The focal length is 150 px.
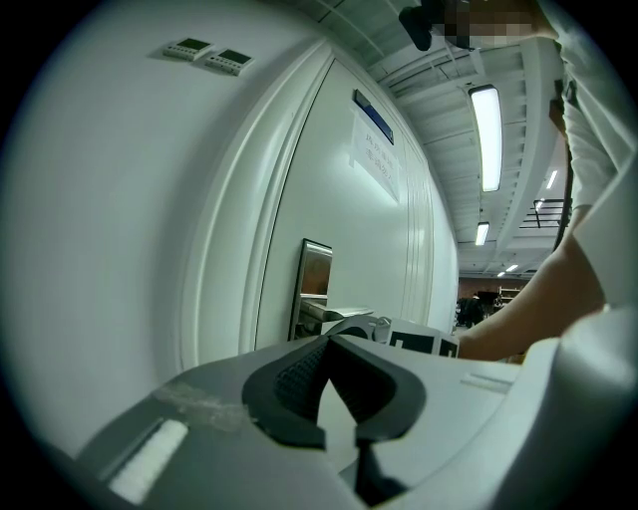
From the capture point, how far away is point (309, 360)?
7.3 centimetres

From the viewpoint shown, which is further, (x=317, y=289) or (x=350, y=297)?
(x=350, y=297)

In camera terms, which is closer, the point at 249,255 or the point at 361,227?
the point at 249,255

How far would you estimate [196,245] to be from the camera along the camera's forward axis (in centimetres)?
14.9

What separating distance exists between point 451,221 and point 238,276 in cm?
296.7

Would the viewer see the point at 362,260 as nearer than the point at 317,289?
No

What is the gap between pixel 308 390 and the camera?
0.070 metres

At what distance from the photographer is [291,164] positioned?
0.258 metres

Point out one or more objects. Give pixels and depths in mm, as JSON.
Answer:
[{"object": "lock plate", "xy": [315, 288], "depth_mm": 282}]

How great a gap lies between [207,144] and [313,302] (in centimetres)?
31.3

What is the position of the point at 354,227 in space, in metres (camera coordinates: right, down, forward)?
(0.083, -0.074, 0.372)

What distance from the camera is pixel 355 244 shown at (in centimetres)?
37.4

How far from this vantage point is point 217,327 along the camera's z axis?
170mm

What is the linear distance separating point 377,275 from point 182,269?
44.8 cm

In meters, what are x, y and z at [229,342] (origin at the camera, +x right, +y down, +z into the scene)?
(-0.133, 0.123, 0.181)

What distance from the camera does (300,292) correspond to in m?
0.262

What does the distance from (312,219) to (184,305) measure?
24.8 centimetres

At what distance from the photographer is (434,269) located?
917 mm
